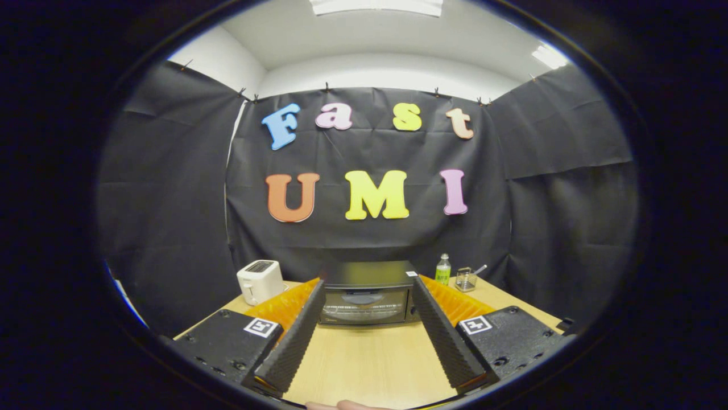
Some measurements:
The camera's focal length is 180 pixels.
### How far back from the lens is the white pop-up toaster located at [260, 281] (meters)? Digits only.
0.533

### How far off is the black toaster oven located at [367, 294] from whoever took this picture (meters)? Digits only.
0.473

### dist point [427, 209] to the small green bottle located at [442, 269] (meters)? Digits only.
0.441

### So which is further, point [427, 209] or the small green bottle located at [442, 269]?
point [427, 209]

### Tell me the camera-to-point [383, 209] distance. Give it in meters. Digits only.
1.012

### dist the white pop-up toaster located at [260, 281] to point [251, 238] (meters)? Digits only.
0.502

